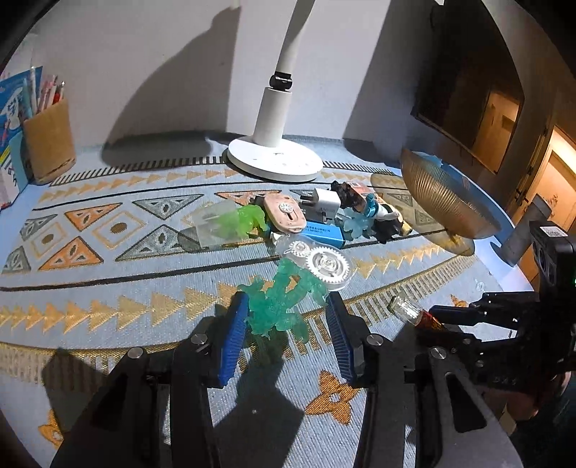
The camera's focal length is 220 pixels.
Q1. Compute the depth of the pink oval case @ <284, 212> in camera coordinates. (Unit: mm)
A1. 211 mm

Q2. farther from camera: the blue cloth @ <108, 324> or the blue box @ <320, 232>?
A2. The blue box

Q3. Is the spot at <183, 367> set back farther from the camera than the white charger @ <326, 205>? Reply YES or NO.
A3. NO

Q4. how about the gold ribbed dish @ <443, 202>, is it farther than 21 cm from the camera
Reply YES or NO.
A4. YES

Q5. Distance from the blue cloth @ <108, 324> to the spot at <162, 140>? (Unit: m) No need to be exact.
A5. 0.33 m

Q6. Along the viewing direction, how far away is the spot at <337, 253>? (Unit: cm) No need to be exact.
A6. 20 cm

